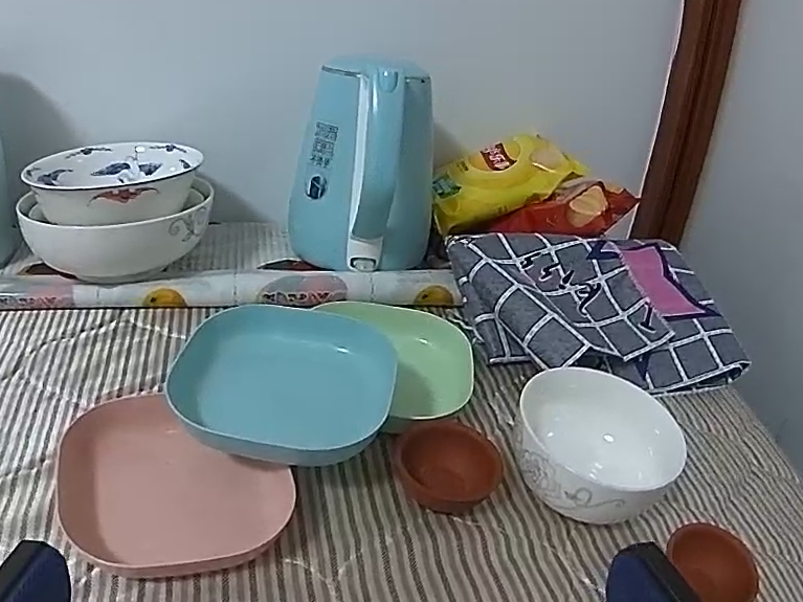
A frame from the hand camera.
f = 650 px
Would cropping away the left half of the photo leave the pink plate at x=150, y=503 in it?
Answer:
No.
Which way should the camera pan to bring the white bowl at x=603, y=450 to the centre of the view, right or left?
Answer:
Right.
